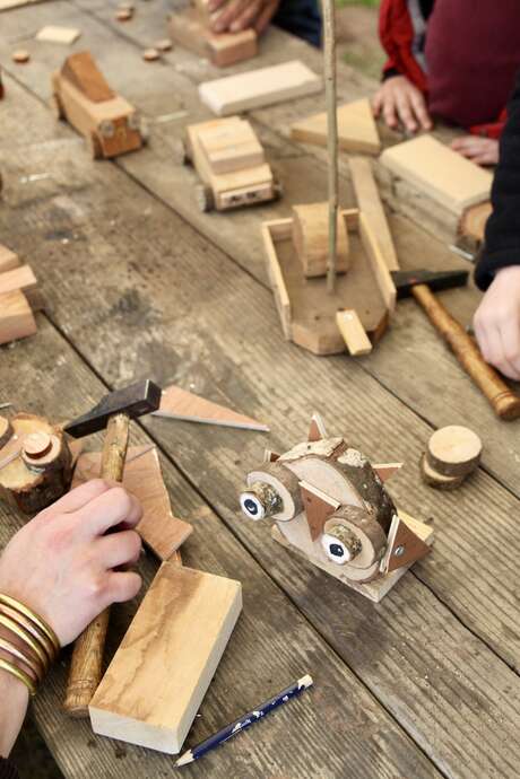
In this image, is the blue pencil over 50 centimetres away from the camera?
[a] No [b] Yes

b

What's the depth to the wooden toy figure @ (337, 511)?
[a] 86.4 centimetres [b] 159.0 centimetres

a

How far does the camera sit from the triangular wood piece @ (147, 496)?
[a] 98.5 centimetres [b] 69.1 centimetres

a

Compute the norm of the vector from the triangular wood piece @ (147, 496) to the blue pencil @ (244, 721).
[a] 13.1 centimetres [b] 35.8 centimetres [c] 7.9 centimetres [d] 21.7 centimetres

d

Please determine how far apart the hammer @ (111, 471) and point (502, 526) are.
[a] 31.2 centimetres [b] 15.3 centimetres

a

Check: the hammer @ (111, 471) nearer than 70 centimetres to camera?
[a] Yes [b] No

b

